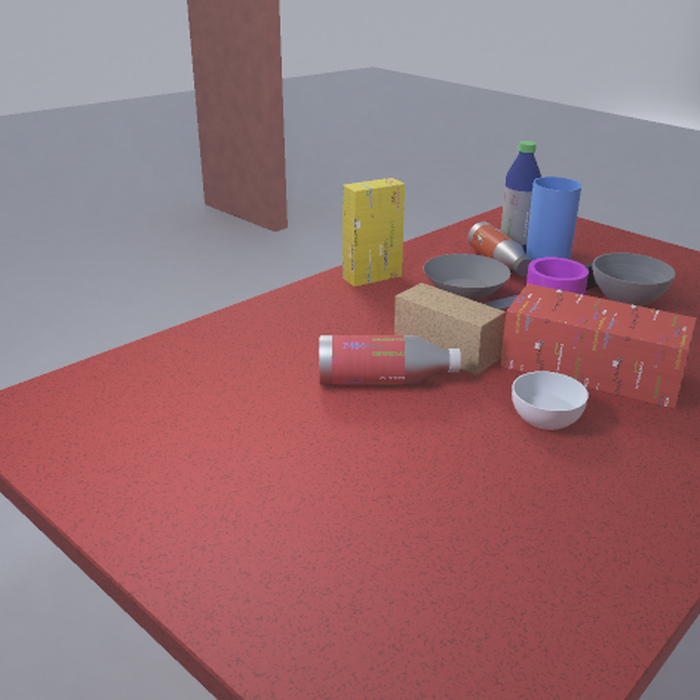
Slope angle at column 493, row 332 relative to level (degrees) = 90
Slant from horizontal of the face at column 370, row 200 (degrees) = 90
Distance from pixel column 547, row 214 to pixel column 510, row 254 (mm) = 90
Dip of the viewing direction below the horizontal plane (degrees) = 29
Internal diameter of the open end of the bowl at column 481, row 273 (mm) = 135
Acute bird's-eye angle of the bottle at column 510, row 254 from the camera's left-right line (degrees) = 71
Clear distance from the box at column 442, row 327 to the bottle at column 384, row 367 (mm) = 18
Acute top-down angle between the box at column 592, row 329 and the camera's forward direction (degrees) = 62
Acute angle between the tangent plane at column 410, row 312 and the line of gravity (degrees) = 0
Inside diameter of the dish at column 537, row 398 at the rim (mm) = 85
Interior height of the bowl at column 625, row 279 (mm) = 53
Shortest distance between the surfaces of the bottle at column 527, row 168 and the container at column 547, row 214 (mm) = 17
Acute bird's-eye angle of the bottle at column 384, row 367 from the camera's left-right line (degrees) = 0
